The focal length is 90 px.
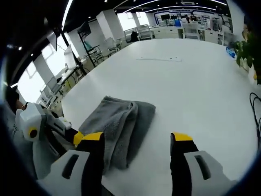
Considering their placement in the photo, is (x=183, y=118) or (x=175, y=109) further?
(x=175, y=109)

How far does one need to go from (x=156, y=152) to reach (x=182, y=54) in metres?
0.519

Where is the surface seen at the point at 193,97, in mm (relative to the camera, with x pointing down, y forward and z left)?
(7, 221, -179)

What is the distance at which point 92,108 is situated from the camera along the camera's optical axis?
33.5cm

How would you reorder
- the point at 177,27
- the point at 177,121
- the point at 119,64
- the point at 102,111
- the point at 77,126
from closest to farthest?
the point at 177,121
the point at 102,111
the point at 77,126
the point at 119,64
the point at 177,27

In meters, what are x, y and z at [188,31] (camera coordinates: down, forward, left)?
(-1.773, 1.567, -1.488)

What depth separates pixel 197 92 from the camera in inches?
8.82

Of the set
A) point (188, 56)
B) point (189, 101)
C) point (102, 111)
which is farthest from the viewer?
point (188, 56)

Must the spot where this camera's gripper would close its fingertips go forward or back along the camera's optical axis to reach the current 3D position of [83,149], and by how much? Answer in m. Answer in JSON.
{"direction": "back", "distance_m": 0.065}

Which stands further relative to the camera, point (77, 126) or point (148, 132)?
point (77, 126)

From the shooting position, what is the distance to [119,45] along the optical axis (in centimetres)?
335.6

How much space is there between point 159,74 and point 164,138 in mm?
261

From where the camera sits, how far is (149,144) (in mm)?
178

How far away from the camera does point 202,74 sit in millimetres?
268

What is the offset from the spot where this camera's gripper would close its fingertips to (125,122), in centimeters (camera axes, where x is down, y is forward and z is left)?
(-0.1, 3.9, 3.0)

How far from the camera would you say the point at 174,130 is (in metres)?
0.181

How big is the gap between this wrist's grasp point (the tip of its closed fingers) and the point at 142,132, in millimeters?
83

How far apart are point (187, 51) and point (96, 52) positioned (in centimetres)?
234.3

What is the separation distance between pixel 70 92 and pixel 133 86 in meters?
0.604

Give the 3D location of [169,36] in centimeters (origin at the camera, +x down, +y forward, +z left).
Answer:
(-175.2, 200.1, -103.1)

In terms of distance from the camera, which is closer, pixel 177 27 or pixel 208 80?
pixel 208 80

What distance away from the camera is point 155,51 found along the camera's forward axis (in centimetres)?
57.7

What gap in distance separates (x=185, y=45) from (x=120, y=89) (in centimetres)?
61.3

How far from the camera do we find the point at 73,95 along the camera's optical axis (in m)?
0.512

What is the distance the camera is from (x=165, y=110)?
8.97 inches

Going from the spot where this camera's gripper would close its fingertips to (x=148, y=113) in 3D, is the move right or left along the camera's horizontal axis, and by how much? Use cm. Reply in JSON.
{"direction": "right", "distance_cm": 2.1}

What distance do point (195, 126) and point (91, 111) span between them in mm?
369
